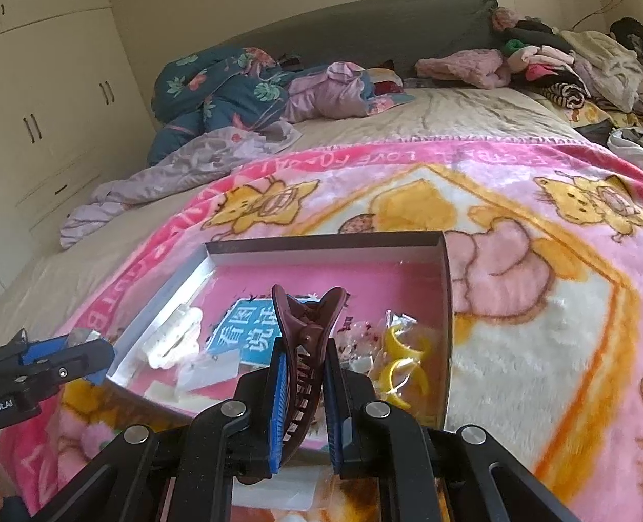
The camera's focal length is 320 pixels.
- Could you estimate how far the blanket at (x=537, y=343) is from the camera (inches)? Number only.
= 8.2
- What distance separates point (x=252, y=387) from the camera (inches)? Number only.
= 3.4
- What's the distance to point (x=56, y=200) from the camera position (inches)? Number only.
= 64.2
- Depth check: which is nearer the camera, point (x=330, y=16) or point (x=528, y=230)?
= point (x=528, y=230)
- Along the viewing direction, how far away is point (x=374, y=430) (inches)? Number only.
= 2.7
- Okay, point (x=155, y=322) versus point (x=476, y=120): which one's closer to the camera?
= point (x=155, y=322)
